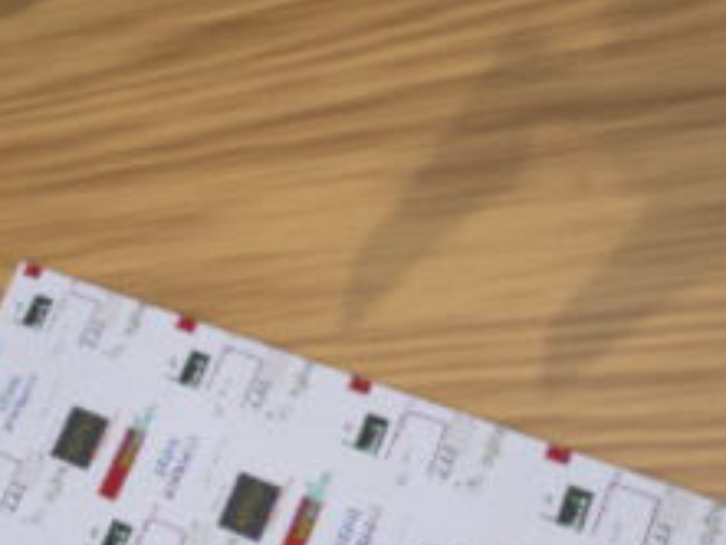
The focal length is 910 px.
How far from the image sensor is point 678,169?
0.979 ft

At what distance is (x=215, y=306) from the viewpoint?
0.284 metres

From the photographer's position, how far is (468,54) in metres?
0.320

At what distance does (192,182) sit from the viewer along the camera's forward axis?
30.4 centimetres

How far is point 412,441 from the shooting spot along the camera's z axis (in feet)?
0.861

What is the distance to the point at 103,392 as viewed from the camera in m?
0.271

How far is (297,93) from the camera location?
31.7 centimetres

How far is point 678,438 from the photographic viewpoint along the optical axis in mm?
263
